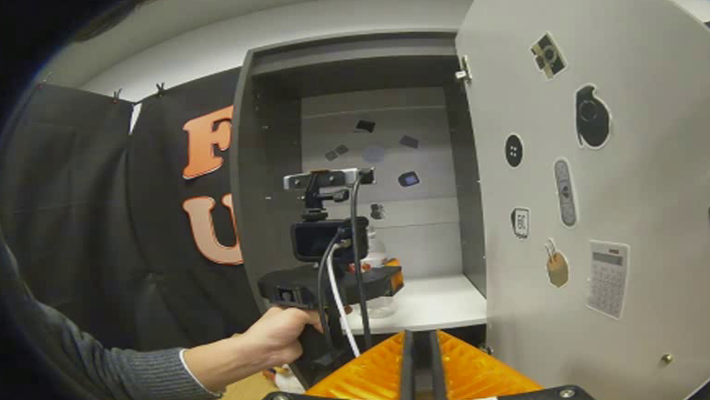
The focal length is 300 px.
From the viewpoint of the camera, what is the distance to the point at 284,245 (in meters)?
0.560

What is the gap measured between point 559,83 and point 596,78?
4.4 cm

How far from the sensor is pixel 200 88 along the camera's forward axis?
3.170 feet

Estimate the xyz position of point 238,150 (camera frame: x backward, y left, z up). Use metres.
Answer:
(-0.401, 0.174, 0.083)

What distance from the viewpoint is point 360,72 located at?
1.869 ft

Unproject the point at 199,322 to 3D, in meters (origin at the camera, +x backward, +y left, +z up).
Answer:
(-0.912, 0.624, -0.497)

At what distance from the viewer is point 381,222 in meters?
0.750

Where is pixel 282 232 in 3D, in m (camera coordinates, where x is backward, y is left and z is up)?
(-0.559, 0.145, -0.069)

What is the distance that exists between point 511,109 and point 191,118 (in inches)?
42.76

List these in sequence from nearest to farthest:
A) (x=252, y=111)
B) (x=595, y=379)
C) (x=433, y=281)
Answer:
(x=595, y=379)
(x=252, y=111)
(x=433, y=281)

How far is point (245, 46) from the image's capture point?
3.388 ft

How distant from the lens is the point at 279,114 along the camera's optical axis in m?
0.582

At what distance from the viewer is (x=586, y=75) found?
4.99 inches

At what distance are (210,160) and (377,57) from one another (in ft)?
2.309

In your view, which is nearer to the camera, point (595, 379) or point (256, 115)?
point (595, 379)

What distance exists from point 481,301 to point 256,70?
25.38 inches

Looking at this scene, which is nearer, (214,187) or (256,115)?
(256,115)

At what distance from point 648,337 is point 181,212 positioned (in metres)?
1.168

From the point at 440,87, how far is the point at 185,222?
3.162ft

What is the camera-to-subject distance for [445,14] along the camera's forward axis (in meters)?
1.096

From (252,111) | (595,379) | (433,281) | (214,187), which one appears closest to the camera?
(595,379)

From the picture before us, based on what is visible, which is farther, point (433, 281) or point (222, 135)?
point (222, 135)

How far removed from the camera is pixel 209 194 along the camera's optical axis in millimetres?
914
